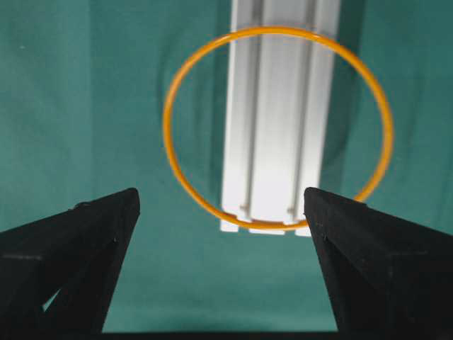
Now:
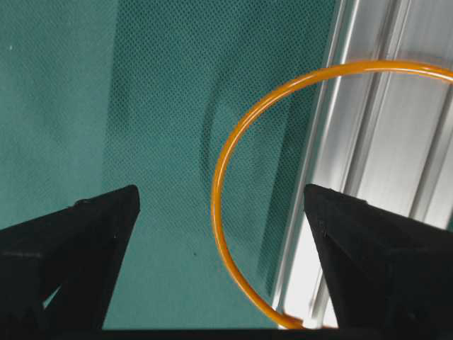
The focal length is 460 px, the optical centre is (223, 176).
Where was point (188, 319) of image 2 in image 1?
[165, 234]
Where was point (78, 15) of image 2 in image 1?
[65, 20]
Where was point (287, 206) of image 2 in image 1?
[222, 140]
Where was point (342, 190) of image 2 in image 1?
[250, 120]
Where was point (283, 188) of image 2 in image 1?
[218, 127]
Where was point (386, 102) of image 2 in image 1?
[268, 57]
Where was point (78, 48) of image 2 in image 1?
[67, 42]
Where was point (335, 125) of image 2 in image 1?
[237, 76]
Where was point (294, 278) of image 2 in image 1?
[228, 187]
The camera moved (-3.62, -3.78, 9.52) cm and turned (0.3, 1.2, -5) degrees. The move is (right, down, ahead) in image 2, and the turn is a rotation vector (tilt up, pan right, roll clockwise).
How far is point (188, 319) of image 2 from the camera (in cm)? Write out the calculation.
Same point in image 1: (165, 234)
Lens distortion: small
With the camera's turn undone = (165, 234) rotated by (-0.3, -1.2, 5) degrees = (150, 231)
Shift in y = 231 - 319 = -88 px
Pixels from centre = 231 - 176 = 55 px
Depth = (focal length × move down - pixels from centre × move ahead) / shift = (460 × (-3.78) - 55 × 9.52) / (-88) = (-1738.8 - 523.6) / (-88) = -2262.4 / (-88) = 25.7 cm
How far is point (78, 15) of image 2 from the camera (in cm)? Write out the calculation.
Same point in image 1: (65, 20)
Lens distortion: small
With the camera's turn undone = (65, 20) rotated by (-0.3, -1.2, 5) degrees = (69, 8)
Shift in x = 69 - 78 = -9 px, too small to triangulate
Depth by eye ≈ 19.0 cm
